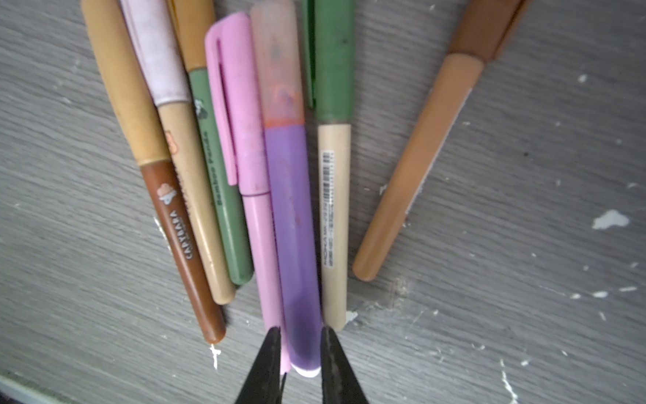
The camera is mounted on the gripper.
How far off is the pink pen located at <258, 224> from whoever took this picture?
9.2 cm or so.
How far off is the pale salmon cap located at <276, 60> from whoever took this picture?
7.9 cm or so.
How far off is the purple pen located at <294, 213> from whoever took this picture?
8.7 cm or so.
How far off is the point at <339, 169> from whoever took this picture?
8.6 cm or so.
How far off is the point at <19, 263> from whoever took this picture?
12.0 cm or so.
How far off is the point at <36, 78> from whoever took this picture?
9.7 cm or so.
